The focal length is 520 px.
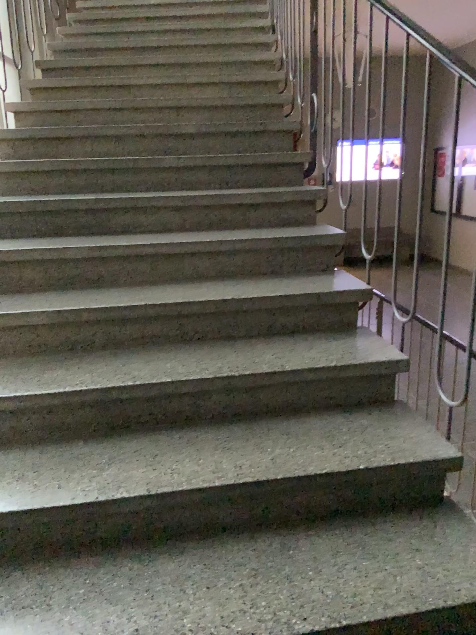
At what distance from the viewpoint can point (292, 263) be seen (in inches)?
82.5

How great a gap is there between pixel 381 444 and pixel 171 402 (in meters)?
0.61

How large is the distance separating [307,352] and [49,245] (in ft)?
3.69

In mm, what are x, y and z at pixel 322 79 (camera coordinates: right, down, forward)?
(366, -991, 2252)

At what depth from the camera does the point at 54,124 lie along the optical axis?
2.88 m

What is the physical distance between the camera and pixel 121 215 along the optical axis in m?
2.27

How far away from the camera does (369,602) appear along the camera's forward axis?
1.11m

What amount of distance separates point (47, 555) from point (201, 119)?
230cm

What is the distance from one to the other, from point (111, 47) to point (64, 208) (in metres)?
2.01

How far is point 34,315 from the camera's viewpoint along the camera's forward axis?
1.74 metres

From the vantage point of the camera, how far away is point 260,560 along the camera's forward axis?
1.24 meters

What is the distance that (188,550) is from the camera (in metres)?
1.27

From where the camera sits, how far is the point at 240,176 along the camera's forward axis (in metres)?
2.64

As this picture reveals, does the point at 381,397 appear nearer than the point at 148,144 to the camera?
Yes

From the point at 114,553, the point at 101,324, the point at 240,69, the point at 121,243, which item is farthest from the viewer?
the point at 240,69

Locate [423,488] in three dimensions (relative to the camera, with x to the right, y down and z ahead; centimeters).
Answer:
(50, 48, 141)

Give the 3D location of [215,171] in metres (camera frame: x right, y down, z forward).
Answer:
(-0.11, -0.70, 2.63)

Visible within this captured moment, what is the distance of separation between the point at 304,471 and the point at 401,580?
0.32 m

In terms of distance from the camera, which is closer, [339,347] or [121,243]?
[339,347]

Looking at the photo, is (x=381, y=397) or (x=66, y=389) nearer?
(x=66, y=389)

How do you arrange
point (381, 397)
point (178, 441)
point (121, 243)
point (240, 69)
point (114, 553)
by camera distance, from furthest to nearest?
point (240, 69) > point (121, 243) > point (381, 397) > point (178, 441) > point (114, 553)

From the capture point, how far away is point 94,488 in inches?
50.0

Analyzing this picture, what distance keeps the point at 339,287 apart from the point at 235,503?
911 mm
